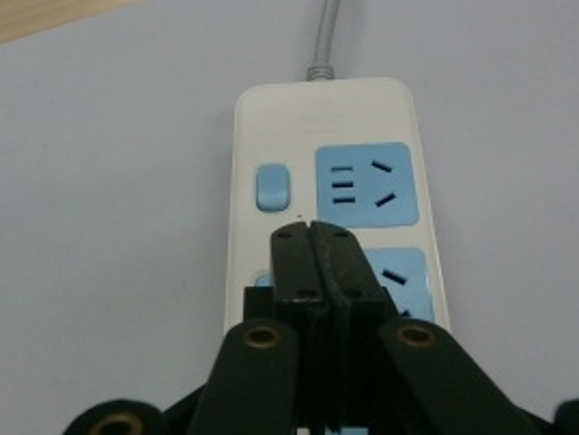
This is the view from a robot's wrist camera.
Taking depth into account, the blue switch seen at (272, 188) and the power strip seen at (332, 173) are 2 centimetres apart.
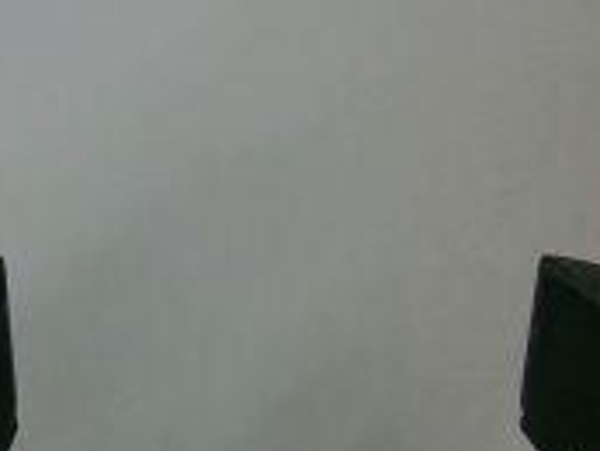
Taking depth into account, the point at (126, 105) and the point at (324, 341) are 11 centimetres apart.
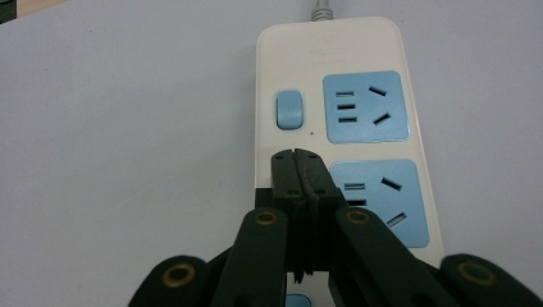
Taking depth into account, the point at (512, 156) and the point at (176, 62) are 19 centimetres apart.
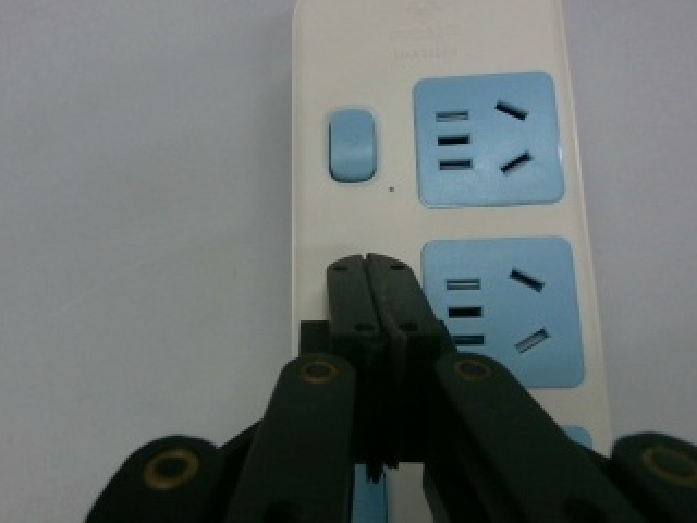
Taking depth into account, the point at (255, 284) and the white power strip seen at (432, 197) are 6 centimetres apart.
